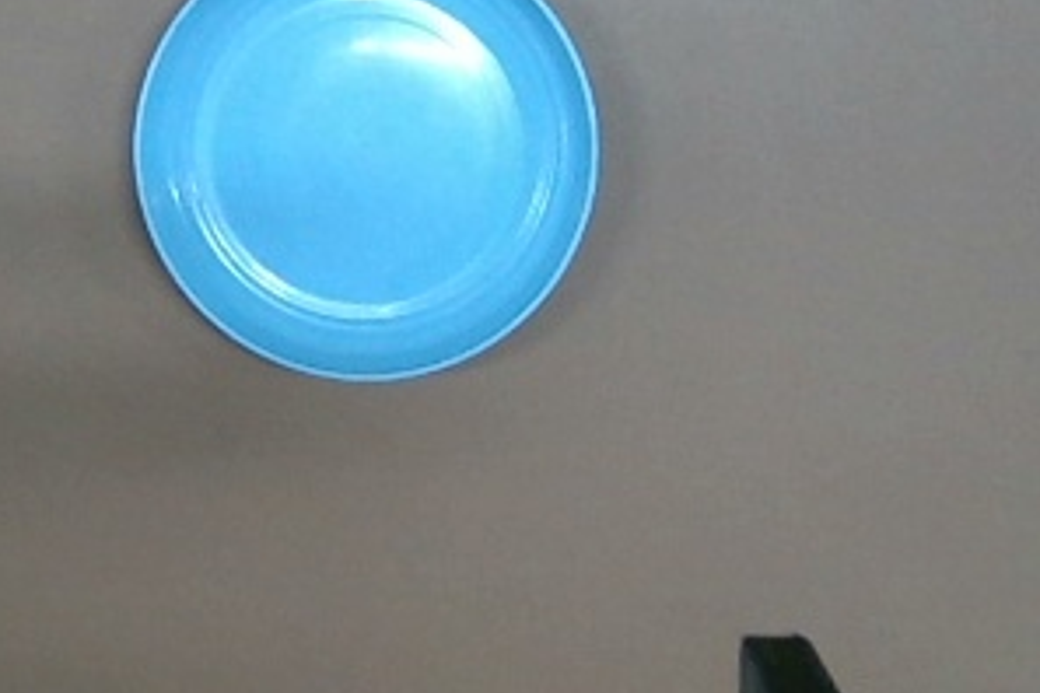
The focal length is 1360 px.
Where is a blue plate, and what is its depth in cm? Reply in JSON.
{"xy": [369, 124], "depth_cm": 59.3}
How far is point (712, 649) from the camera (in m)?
0.630
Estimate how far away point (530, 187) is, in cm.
59.3
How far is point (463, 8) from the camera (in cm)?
58.5
